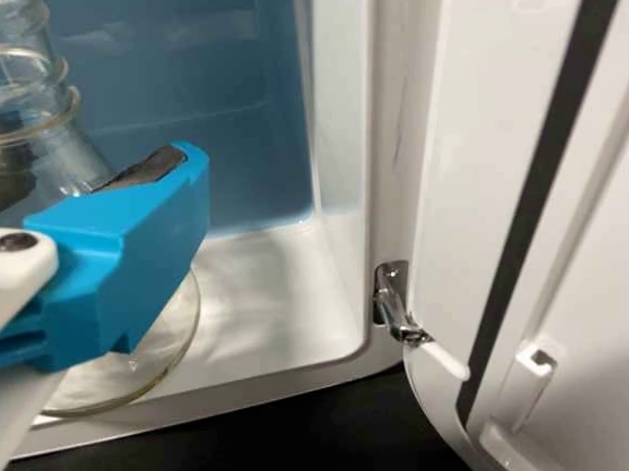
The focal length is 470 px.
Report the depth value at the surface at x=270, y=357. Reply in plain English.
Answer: 7.2 in.
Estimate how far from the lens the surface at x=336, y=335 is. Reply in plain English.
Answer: Looks like 7.3 in.
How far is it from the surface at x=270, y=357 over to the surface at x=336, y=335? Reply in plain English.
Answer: approx 1.1 in
